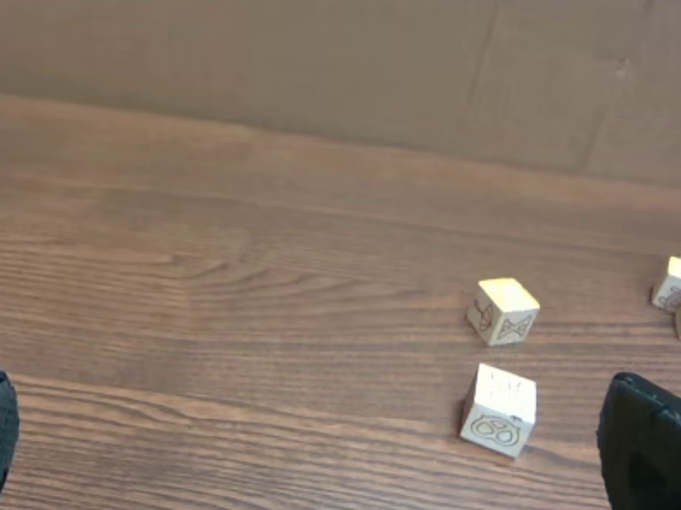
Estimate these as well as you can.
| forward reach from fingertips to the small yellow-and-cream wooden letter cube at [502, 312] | 0.213 m |
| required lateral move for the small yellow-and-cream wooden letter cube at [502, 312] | right |
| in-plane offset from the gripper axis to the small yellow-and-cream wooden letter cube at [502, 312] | right 0.126 m, then down 0.142 m |
